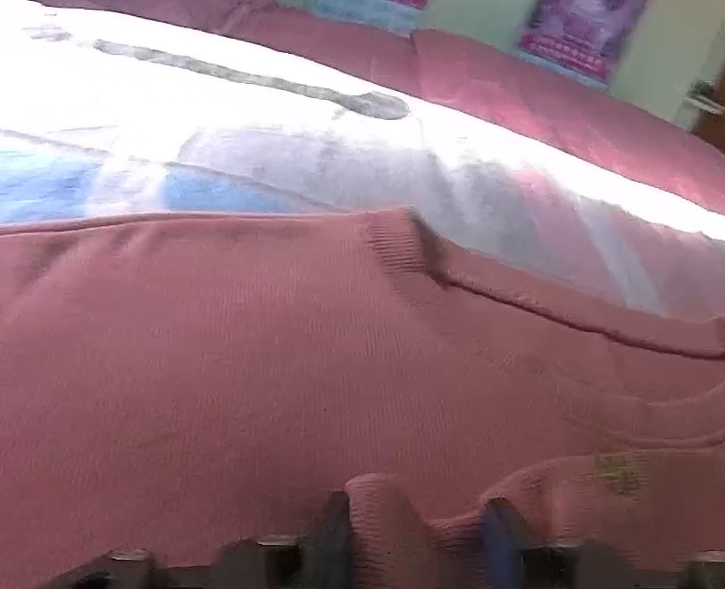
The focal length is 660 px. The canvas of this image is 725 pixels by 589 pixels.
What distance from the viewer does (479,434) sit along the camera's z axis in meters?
0.185

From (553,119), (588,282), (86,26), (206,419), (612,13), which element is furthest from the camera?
(612,13)

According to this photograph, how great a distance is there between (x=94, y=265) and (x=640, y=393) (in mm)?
200

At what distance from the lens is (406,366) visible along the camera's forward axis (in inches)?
7.79

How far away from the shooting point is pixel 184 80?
13.44 inches

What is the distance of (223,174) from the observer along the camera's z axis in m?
0.273

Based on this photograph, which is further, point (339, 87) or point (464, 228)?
point (339, 87)

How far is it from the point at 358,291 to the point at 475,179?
0.147 m

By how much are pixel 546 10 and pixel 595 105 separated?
2.829ft

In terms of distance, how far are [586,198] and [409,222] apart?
0.167 m

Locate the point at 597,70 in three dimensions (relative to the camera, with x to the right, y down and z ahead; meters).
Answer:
(0.868, -0.871, 2.323)

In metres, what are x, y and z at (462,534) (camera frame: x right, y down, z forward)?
(0.023, 0.055, 0.145)

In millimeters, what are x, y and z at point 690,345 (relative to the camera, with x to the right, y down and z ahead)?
(147, 21, 274)

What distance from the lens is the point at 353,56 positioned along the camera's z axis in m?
1.418

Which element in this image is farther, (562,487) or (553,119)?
(553,119)

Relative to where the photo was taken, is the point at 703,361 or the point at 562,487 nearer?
the point at 562,487

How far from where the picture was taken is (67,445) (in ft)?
0.468

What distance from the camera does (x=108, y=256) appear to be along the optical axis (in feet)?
0.669

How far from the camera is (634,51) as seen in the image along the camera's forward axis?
2.275 meters

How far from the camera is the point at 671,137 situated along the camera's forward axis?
5.216ft

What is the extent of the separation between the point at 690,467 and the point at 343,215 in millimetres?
162

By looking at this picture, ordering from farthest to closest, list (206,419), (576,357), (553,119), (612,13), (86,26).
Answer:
(612,13)
(553,119)
(86,26)
(576,357)
(206,419)

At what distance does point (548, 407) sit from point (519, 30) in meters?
2.331
